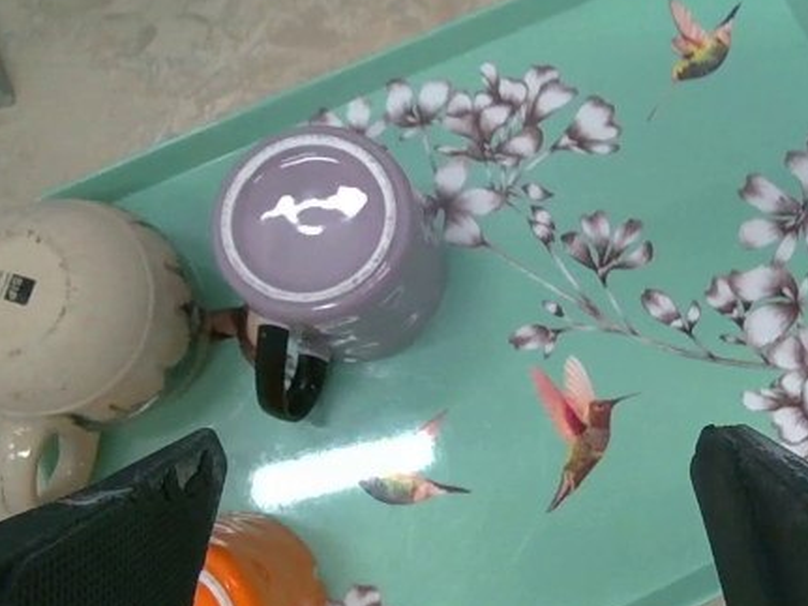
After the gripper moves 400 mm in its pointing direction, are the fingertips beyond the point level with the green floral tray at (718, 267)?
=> Yes
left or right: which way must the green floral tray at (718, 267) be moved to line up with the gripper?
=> left
